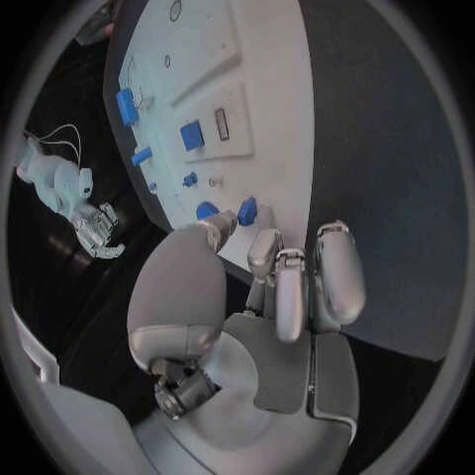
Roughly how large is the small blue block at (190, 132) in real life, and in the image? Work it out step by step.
Real span ≈ 2.3 cm
Endpoints: (188, 124), (196, 148)
Span in the image = sqrt((196 - 188)^2 + (148 - 124)^2) = 25 px
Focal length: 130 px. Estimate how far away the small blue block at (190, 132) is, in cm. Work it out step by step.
Distance = focal length * real span / span in the image = 130 * 2.3 / 25 = 12.0 cm
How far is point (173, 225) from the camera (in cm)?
38.2
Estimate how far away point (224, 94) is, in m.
0.093
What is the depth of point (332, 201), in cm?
10.3
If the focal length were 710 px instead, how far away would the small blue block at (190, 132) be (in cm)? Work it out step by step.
Distance = focal length * real span / span in the image = 710 * 2.3 / 25 = 65.3 cm
